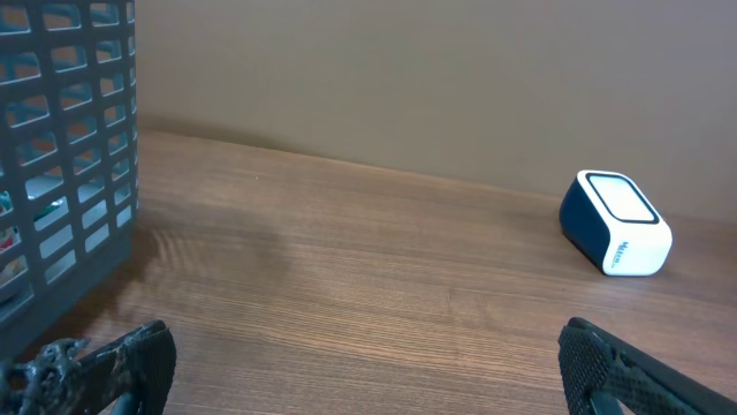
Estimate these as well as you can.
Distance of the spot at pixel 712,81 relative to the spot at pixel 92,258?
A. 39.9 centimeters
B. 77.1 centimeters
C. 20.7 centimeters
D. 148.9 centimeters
B
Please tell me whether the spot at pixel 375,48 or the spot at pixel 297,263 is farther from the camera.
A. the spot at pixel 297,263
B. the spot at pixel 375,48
B
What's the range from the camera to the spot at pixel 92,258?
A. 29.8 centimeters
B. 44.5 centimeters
A
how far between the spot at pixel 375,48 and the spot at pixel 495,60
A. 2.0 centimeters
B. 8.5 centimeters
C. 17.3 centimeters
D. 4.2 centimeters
C
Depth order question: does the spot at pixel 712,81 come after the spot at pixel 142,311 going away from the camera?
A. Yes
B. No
A
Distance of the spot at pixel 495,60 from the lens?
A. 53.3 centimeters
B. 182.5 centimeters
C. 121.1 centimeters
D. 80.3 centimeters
A
